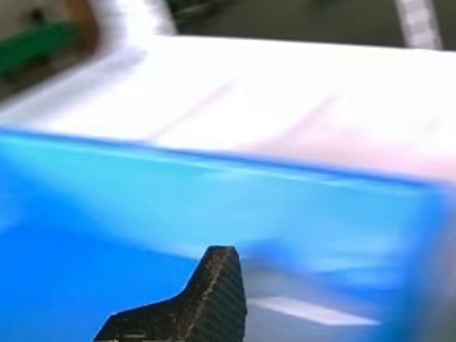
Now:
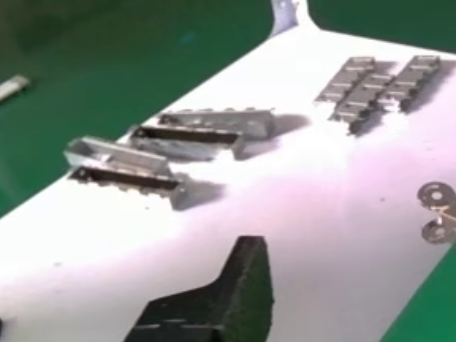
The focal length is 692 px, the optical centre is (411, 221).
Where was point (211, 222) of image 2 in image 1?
out of view
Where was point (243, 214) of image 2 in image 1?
out of view
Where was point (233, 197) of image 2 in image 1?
out of view
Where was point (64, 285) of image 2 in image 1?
out of view
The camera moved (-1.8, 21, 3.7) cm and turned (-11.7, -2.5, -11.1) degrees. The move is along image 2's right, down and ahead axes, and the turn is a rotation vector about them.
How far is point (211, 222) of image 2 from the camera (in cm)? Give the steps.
Same point in image 1: out of view, so can't triangulate
Estimated depth ≈ 62.1 cm
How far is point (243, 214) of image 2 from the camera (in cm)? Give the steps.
Same point in image 1: out of view, so can't triangulate
Estimated depth ≈ 62.5 cm
